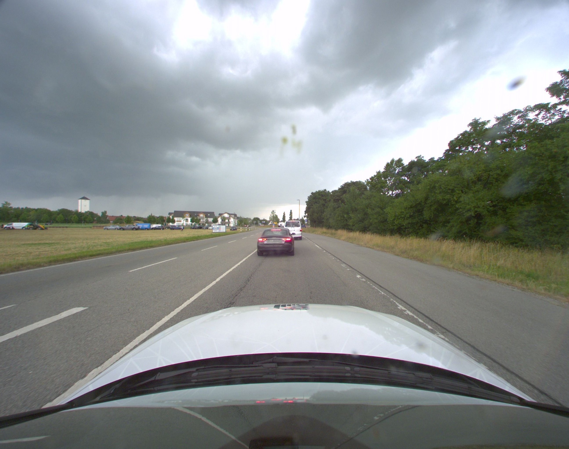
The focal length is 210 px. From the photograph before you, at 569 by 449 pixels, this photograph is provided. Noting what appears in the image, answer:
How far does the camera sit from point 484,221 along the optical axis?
13.3m

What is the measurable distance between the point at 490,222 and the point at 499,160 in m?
4.83

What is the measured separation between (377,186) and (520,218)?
25.3 metres

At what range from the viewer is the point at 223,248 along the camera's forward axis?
14459mm

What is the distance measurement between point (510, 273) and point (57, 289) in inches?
505

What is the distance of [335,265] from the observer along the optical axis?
25.8ft

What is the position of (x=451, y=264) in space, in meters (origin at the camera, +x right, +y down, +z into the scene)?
(6.63, 1.65, 8.67)

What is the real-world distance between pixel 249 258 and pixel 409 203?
1666cm

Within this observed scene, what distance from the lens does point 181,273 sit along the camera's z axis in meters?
6.80

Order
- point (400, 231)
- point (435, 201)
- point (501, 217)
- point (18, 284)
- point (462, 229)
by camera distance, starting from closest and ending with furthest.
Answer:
1. point (18, 284)
2. point (501, 217)
3. point (462, 229)
4. point (435, 201)
5. point (400, 231)

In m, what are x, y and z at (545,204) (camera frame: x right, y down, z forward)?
(13.12, -0.93, 10.86)

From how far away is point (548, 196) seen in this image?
1082 centimetres

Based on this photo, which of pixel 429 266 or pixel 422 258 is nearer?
pixel 429 266

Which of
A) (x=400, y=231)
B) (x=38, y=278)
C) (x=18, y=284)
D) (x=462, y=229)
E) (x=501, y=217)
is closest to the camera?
(x=18, y=284)

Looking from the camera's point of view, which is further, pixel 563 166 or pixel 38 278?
pixel 563 166

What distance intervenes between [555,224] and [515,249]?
3594 millimetres

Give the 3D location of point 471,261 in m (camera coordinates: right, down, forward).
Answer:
(7.26, 1.49, 8.45)

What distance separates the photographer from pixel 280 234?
9.93 meters

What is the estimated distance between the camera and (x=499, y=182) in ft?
42.0

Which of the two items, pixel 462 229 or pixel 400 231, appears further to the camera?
pixel 400 231

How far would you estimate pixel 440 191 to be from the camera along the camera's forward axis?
1503 centimetres

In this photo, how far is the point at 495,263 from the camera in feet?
26.9

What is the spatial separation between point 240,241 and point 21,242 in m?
30.8
